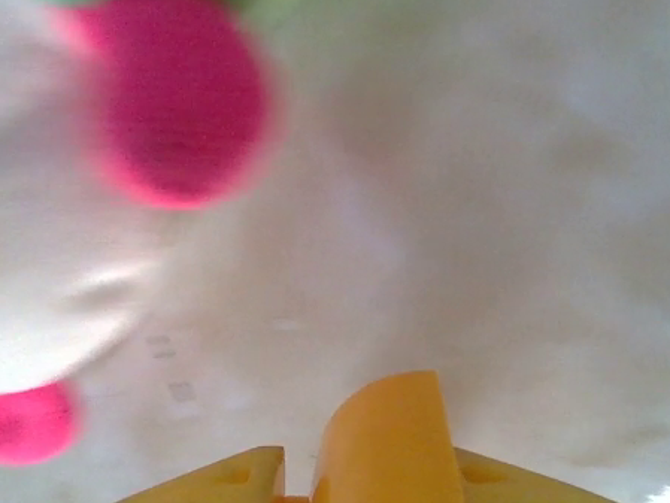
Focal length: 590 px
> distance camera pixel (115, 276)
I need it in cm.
11.4 centimeters
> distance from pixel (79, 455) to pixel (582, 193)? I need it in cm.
16.7 centimeters
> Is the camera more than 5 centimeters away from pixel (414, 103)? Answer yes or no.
yes
